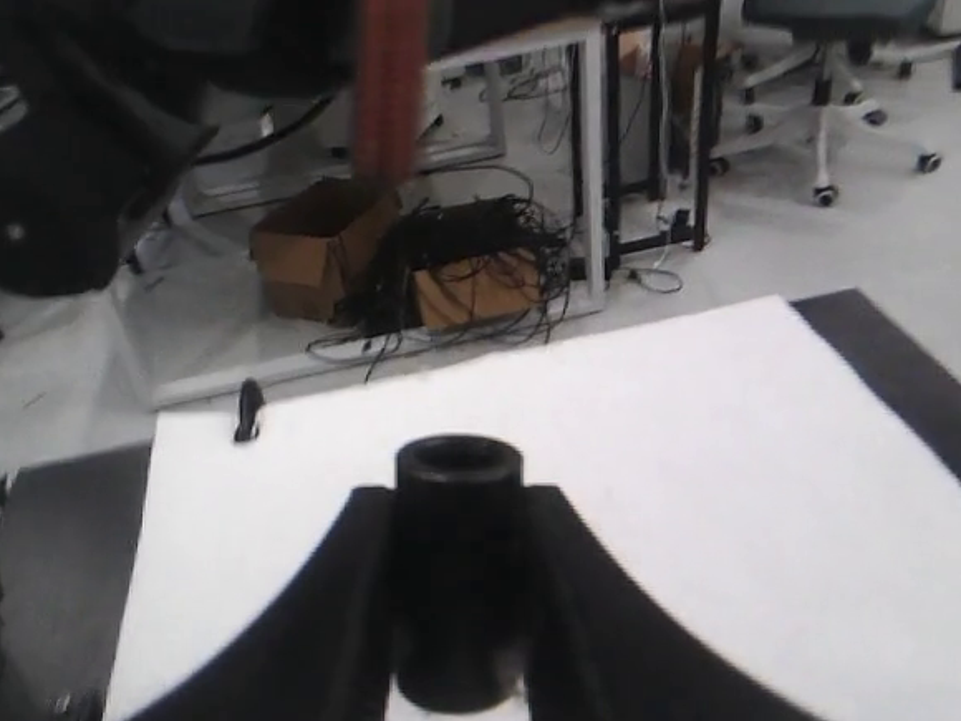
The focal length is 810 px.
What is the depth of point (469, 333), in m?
2.01
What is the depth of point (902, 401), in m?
0.65
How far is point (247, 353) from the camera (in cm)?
210.7
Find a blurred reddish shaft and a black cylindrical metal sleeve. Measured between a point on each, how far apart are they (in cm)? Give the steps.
Blurred reddish shaft: at (395, 55), depth ~ 9.9 cm
Black cylindrical metal sleeve: at (458, 585), depth ~ 10.6 cm
Gap across the image ~ 6.7 cm
Depth gap = 10.6 - 9.9 = 0.7 cm
Total distance = sqrt(gap across the image**2 + depth gap**2) = sqrt(6.7**2 + 0.7**2) = 6.7 cm
